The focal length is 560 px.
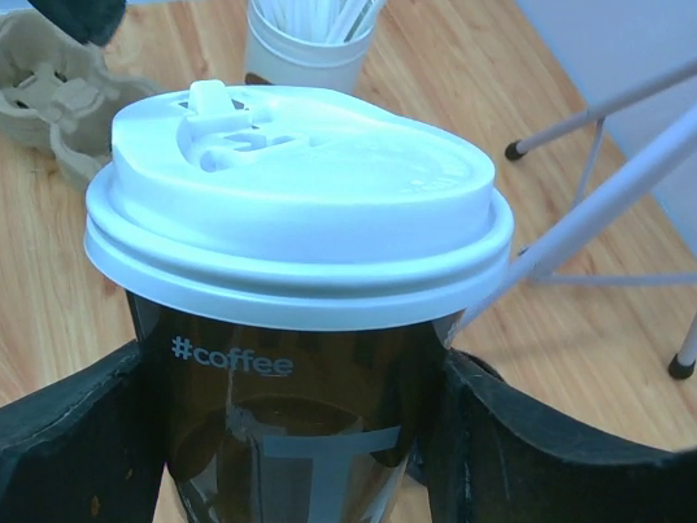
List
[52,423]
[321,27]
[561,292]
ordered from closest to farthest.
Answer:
[52,423]
[321,27]
[561,292]

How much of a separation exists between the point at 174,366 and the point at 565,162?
2.069ft

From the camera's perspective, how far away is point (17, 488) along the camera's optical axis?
6.7 cm

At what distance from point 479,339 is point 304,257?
0.453m

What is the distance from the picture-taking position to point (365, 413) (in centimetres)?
10.5

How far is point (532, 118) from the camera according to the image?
2.213 feet

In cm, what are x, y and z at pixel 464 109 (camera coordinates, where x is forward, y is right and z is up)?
(65.6, 13.2, 17.5)

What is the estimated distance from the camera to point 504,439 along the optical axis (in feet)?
0.259

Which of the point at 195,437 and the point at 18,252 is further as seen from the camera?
the point at 18,252

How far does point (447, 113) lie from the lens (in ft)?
2.121

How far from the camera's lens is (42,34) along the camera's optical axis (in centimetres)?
47.5

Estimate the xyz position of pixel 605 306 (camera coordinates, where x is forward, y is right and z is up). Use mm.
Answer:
(564, 254, -45)

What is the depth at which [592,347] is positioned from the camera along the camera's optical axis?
0.537 metres

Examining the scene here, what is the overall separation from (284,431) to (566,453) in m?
0.053

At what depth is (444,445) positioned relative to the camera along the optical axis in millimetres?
111

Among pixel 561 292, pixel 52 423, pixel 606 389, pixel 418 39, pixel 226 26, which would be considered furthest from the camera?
pixel 418 39

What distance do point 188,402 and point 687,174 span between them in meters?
0.657

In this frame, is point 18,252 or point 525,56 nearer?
point 18,252

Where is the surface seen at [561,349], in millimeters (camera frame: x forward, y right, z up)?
(529, 198, -83)

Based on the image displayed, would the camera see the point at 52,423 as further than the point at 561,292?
No

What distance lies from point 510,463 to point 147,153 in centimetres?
7.5

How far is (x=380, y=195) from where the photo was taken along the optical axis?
0.088m

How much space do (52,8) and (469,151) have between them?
0.364 ft
